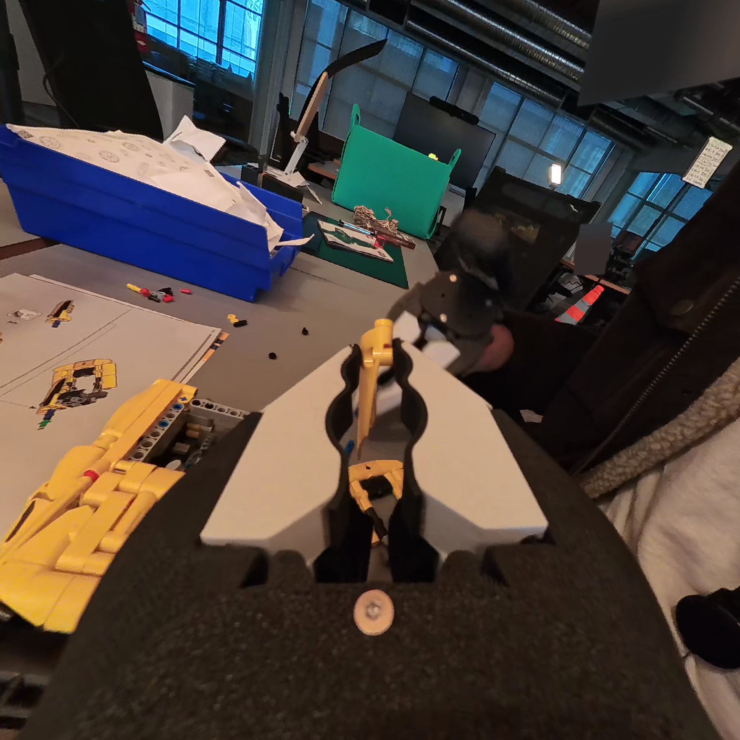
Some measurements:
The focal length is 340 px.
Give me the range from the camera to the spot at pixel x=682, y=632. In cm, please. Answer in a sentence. The spot at pixel x=682, y=632 lies at roughly 18.2 centimetres from the camera.
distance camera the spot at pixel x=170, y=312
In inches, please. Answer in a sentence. The distance from the camera to the spot at pixel x=170, y=312 is 14.9 inches.
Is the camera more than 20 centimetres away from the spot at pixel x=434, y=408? no
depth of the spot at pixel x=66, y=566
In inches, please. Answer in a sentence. The distance between the lens and the spot at pixel x=66, y=566 is 4.6 inches.
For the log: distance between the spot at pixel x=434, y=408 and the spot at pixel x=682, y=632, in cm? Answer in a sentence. In the real scene, the spot at pixel x=434, y=408 and the spot at pixel x=682, y=632 are separated by 22.8 centimetres, point to point.
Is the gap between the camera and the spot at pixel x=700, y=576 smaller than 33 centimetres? yes
